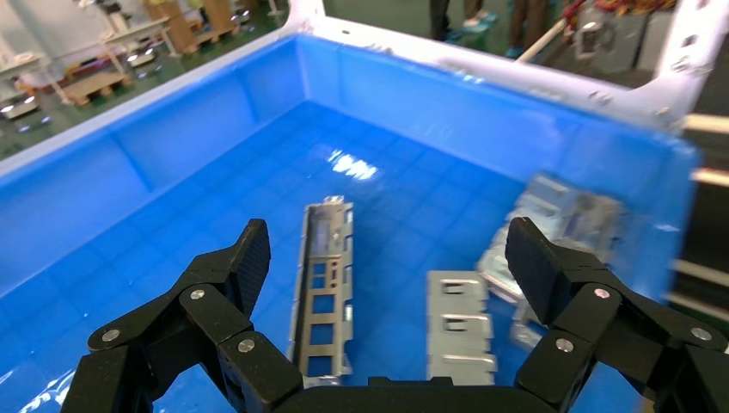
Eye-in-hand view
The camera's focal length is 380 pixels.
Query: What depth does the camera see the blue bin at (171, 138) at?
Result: The camera is 0.322 m from the blue bin at (171, 138).
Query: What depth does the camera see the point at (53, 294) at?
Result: The camera is 0.266 m from the point at (53, 294).
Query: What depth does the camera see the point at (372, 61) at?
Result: The camera is 0.346 m from the point at (372, 61).
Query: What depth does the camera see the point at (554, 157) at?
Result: The camera is 0.287 m from the point at (554, 157).
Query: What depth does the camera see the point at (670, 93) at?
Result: The camera is 0.348 m from the point at (670, 93).
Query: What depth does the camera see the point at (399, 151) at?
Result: The camera is 0.351 m from the point at (399, 151).
